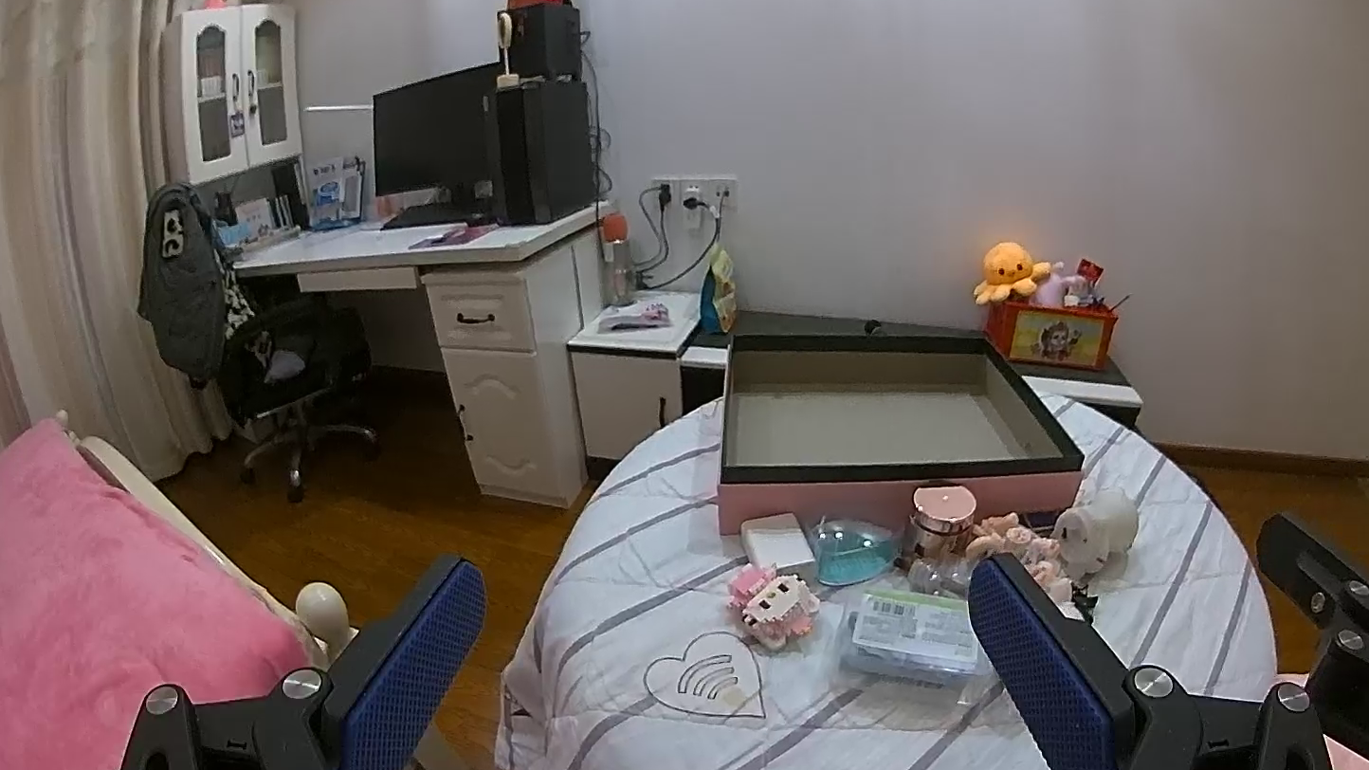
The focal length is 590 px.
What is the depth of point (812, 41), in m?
1.326
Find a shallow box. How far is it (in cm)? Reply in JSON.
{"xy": [843, 418], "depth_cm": 55.2}
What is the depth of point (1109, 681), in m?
0.064
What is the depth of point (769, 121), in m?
1.453
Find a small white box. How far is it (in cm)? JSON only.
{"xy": [775, 542], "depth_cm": 37.8}
